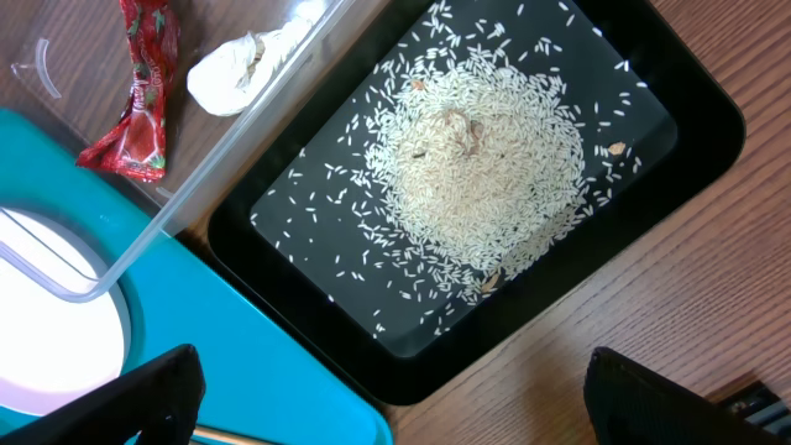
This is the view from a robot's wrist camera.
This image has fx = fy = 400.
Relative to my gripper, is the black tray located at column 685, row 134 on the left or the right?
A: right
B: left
A
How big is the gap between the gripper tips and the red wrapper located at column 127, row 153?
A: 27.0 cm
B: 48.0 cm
A
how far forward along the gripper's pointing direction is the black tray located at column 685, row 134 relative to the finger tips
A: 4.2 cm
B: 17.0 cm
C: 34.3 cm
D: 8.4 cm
B
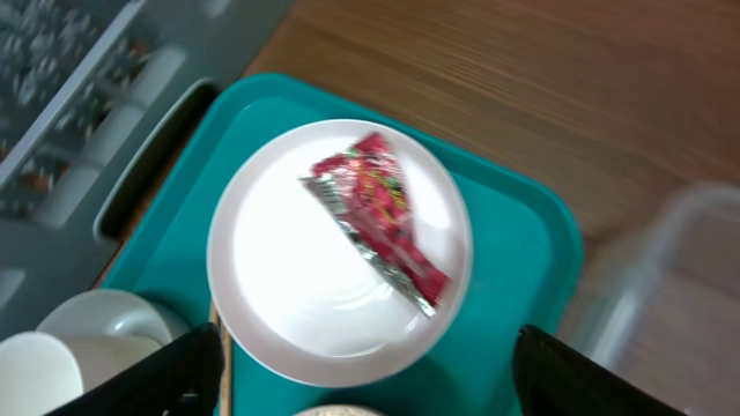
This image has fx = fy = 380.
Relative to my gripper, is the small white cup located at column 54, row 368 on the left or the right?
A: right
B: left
B
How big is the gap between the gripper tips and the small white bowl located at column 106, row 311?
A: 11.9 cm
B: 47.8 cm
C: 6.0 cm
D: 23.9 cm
D
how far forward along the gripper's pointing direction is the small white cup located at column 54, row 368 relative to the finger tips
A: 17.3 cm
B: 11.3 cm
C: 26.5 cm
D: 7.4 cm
D
